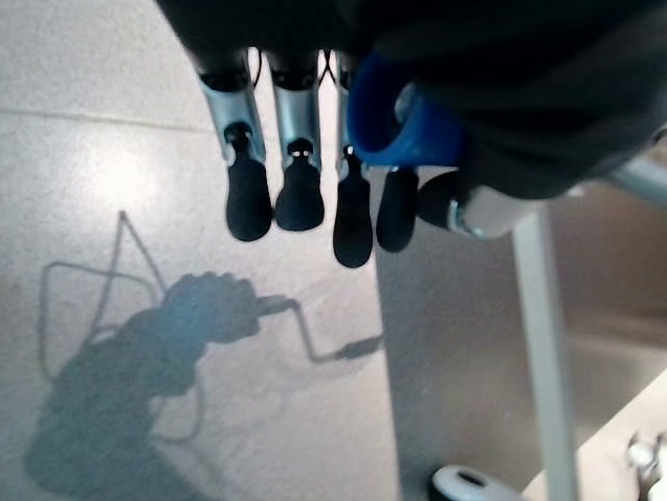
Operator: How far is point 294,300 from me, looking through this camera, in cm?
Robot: About 41.8 cm
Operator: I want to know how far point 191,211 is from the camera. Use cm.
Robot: About 37.5 cm
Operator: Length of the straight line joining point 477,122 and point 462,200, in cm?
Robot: About 3.0 cm
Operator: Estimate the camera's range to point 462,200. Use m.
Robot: About 0.091 m
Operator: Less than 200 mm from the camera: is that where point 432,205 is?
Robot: Yes
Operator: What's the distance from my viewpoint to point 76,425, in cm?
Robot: About 30.1 cm
